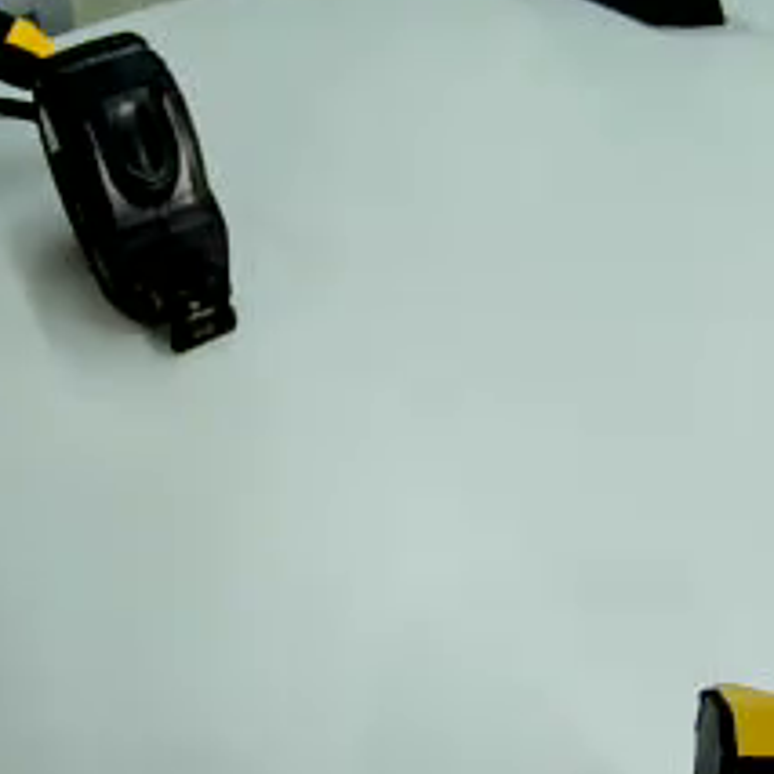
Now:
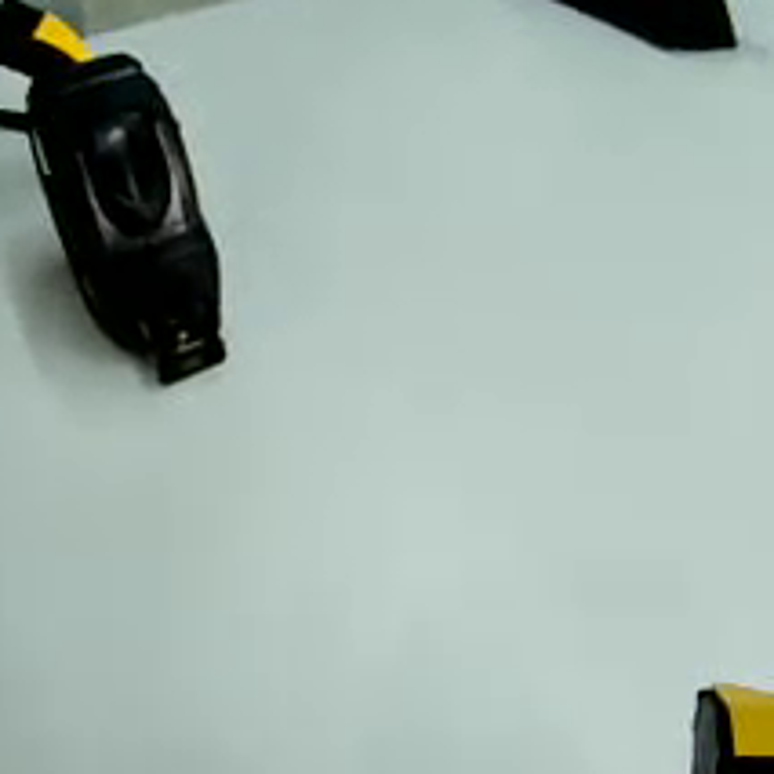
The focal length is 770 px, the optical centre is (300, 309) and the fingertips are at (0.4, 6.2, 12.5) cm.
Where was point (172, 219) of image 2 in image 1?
[181, 191]
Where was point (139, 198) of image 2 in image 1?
[150, 169]
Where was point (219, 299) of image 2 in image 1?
[229, 269]
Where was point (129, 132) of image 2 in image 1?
[138, 105]
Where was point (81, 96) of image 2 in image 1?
[87, 73]
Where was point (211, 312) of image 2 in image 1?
[222, 281]
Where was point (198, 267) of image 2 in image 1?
[207, 238]
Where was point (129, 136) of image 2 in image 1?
[138, 109]
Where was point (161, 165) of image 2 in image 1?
[170, 137]
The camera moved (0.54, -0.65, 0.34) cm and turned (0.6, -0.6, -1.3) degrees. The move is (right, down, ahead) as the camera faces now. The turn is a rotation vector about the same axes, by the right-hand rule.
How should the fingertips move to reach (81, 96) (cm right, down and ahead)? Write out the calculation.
In image 1: (87, 73)
Lens distortion: too large to triangulate
Depth ≈ 24.1 cm
Right of the camera ≈ -7.2 cm
Down from the camera ≈ -7.1 cm
Offset = (right, down, depth) − fingertips = (-7.2, -7.1, 24.1) − (0.4, 6.2, 12.5) = (-7.6, -13.3, 11.6) cm
Between the fingers? no
